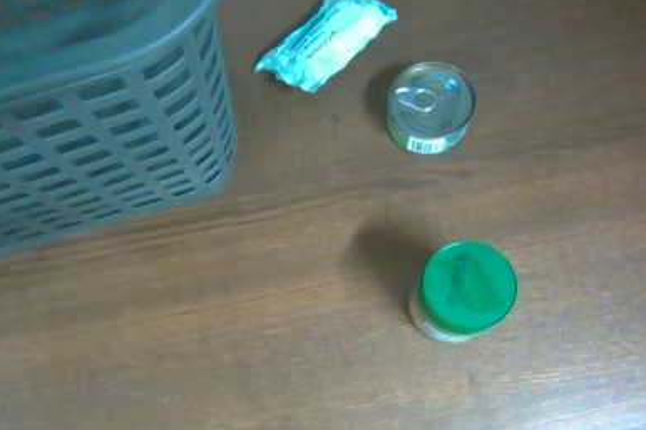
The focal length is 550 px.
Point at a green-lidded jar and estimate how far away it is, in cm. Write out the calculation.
Pixel: (466, 290)
Opposite edges: (421, 271), (508, 315)
Size in the image = √((508 - 421)² + (315 - 271)²) = 97 px
Physical size ≈ 6.6 cm
Depth = focal length × physical size / size in the image = 550 × 6.6 / 97 = 37.4 cm
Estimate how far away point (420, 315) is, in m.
0.426
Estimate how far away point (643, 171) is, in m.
0.471
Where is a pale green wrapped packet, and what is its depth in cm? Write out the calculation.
Pixel: (327, 39)
Opposite edges: (307, 22), (347, 62)
Size in the image = √((347 - 307)² + (62 - 22)²) = 57 px
Physical size ≈ 5.5 cm
Depth = focal length × physical size / size in the image = 550 × 5.5 / 57 = 53.1 cm
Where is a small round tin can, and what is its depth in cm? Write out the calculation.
Pixel: (430, 104)
Opposite edges: (430, 62), (430, 153)
Size in the image = 153 - 62 = 91 px
Physical size ≈ 8.1 cm
Depth = focal length × physical size / size in the image = 550 × 8.1 / 91 = 49.0 cm
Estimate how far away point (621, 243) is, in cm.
45.8
